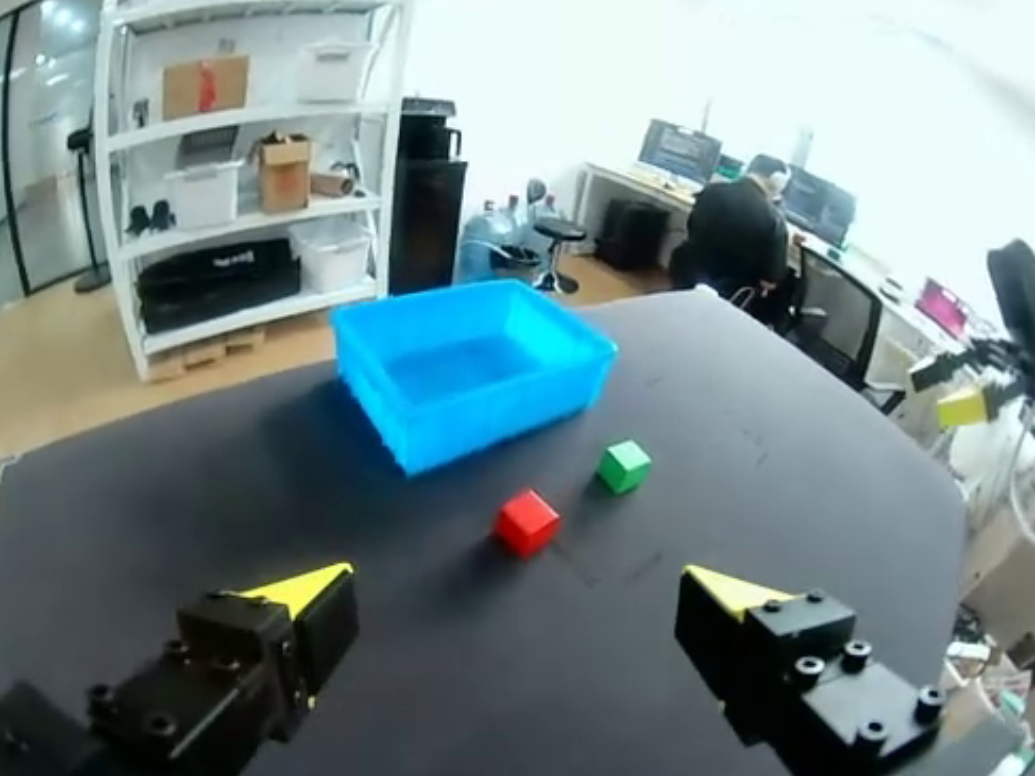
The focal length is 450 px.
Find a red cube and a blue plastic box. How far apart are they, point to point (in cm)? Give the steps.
Red cube: at (526, 526), depth ≈ 29.5 cm
Blue plastic box: at (460, 368), depth ≈ 46.4 cm
Offset in the image plane ≈ 13.7 cm
Depth offset = 46.4 − 29.5 = 16.9 cm
Total distance = √(offset in the image plane² + depth offset²) = √(13.7² + 16.9²) = 21.8 cm
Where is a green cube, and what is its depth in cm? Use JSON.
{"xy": [625, 464], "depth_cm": 36.1}
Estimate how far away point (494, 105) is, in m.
1.984
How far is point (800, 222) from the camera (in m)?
2.139
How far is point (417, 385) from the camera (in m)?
0.429
